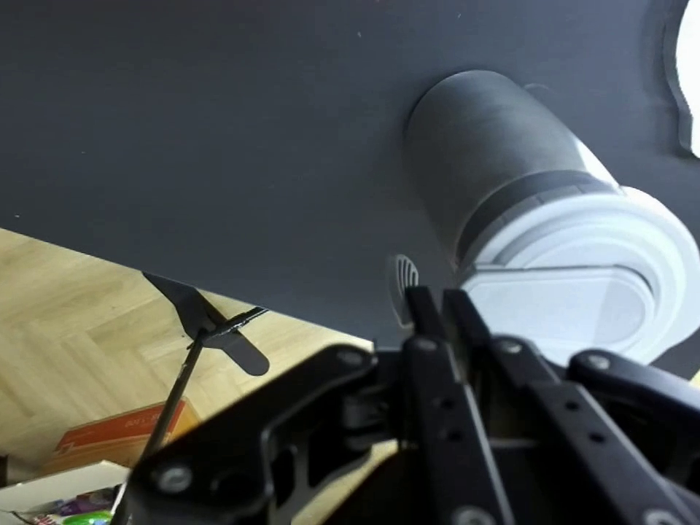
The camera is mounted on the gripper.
(1) What's the depth of point <413, 76> in this frame in centimetres?
Solution: Approx. 38.6cm
(2) What's the depth of point <17, 259> in this frame in centimetres?
Solution: Approx. 132.3cm
(3) What's the depth of point <617, 122> in this frame in centimetres?
Solution: Approx. 39.8cm
(4) What's the depth of point <311, 339> in this frame in centimetres?
Solution: Approx. 141.8cm
(5) What's the depth of point <211, 90> in this frame in centimetres?
Solution: Approx. 39.5cm
(6) What's the depth of point <166, 217> in this frame in centimetres?
Solution: Approx. 44.6cm
(7) How far does point <491, 270> lie from the point of view of this shot in centimetres?
Solution: Approx. 19.3cm
